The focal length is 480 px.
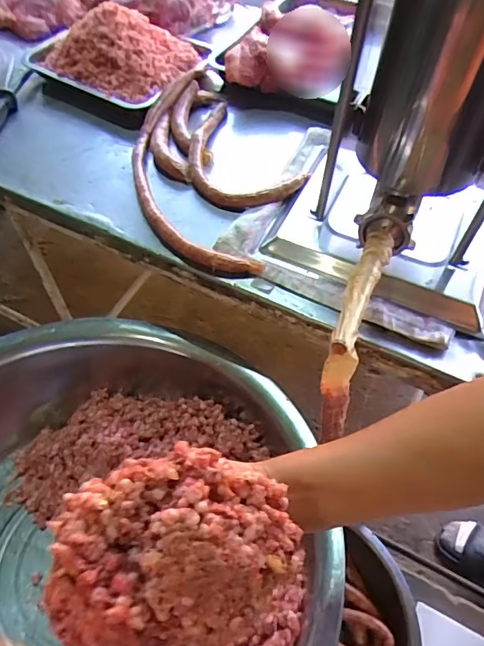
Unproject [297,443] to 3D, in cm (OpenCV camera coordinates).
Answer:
(7.7, 16.5, 65.1)

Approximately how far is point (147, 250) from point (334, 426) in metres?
0.345

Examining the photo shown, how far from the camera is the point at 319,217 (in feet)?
2.100

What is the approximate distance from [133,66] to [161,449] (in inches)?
25.85

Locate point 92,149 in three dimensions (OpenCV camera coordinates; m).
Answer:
(-0.248, -0.288, 0.795)

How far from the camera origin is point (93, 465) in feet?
2.120

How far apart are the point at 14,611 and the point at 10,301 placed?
1.113 meters

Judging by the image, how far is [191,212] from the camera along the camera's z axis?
0.691m

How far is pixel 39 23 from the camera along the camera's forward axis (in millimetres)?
1032

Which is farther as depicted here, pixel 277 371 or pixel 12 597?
pixel 277 371

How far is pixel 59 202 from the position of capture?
0.724 metres

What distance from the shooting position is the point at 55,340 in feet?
2.320

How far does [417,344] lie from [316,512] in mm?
268

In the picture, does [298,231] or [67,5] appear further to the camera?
[67,5]

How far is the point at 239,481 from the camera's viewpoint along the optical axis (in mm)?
343

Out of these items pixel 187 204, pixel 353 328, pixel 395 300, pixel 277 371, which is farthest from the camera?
pixel 277 371

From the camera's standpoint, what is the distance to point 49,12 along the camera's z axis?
1.042m

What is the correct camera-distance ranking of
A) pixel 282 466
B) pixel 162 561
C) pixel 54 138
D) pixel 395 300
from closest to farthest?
pixel 162 561
pixel 282 466
pixel 395 300
pixel 54 138

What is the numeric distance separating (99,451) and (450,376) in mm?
456

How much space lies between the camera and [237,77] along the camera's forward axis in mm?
806

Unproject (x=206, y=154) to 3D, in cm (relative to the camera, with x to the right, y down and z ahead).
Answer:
(-5.6, -26.6, 75.5)

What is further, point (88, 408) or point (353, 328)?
point (88, 408)

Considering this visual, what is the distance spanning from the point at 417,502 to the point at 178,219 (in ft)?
1.612
